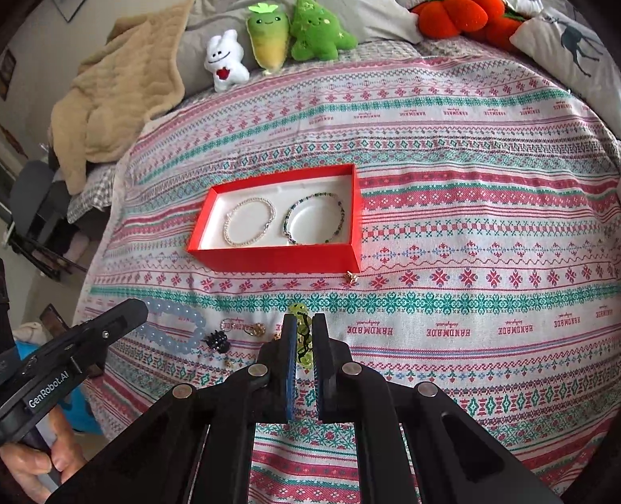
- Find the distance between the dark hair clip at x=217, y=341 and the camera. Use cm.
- 23.5 centimeters
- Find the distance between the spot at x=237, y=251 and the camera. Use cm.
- 23.2 centimeters
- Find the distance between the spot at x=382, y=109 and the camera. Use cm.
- 32.9 centimeters
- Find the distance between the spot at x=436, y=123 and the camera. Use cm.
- 29.6 centimeters
